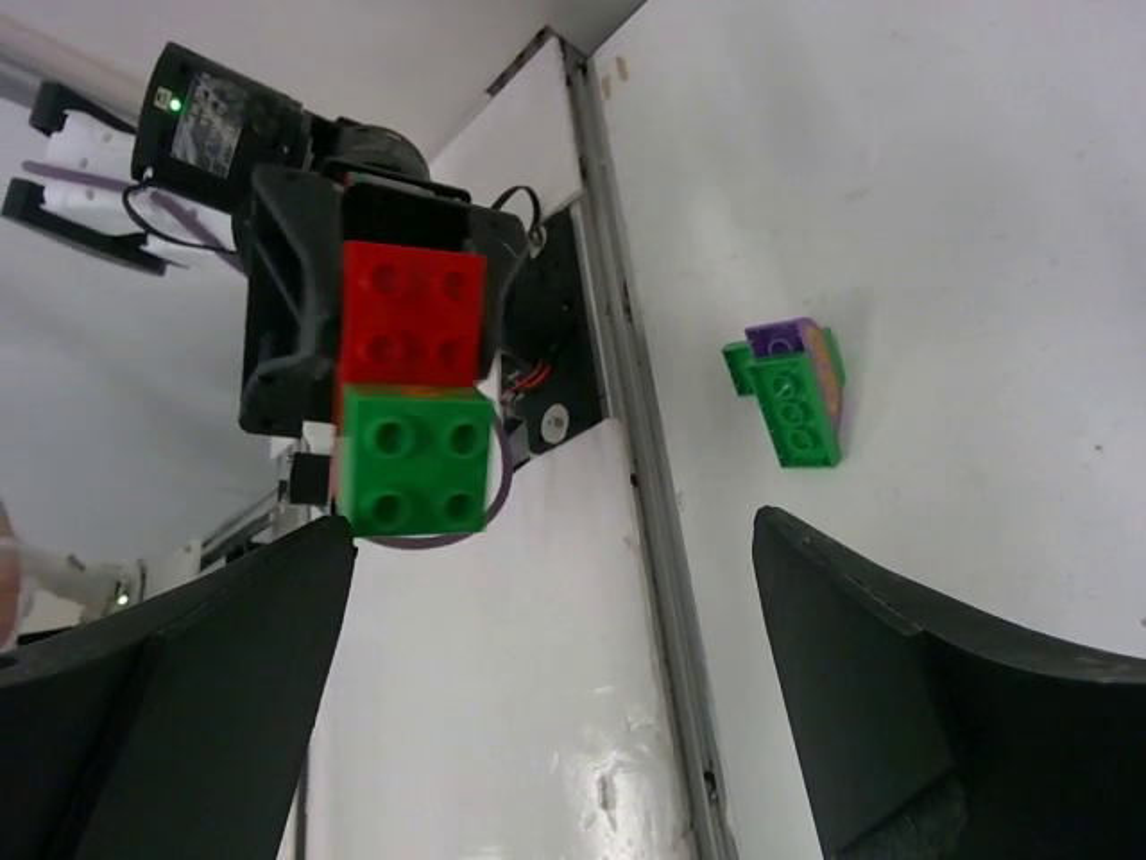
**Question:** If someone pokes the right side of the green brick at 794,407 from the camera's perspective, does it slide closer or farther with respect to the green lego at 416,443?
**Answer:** Closer.

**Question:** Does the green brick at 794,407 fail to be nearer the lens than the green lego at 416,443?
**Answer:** Yes.

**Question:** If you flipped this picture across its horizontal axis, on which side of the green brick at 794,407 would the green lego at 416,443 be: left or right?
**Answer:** Left.

